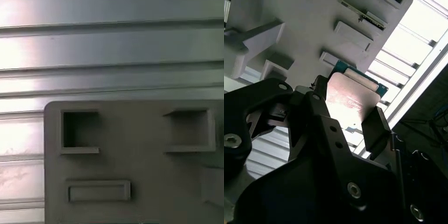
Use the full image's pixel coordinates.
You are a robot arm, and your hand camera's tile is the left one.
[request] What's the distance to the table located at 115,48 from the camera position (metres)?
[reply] 0.33 metres
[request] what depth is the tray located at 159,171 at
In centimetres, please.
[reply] 31 centimetres
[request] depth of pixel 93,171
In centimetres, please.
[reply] 31 centimetres
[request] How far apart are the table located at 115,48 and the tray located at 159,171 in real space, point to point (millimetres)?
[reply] 120 millimetres
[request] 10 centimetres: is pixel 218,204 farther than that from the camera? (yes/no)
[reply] yes
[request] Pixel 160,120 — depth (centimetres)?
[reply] 32 centimetres
